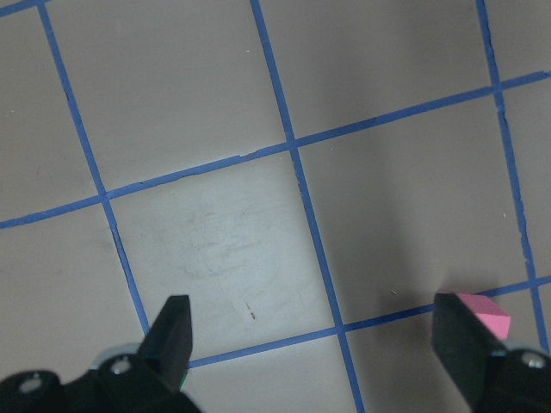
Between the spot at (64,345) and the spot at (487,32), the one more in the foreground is the spot at (487,32).
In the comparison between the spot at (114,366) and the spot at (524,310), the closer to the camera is the spot at (114,366).
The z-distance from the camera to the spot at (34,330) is 52 cm.
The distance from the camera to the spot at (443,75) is 45 cm.
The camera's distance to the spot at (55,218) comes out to 49 cm.
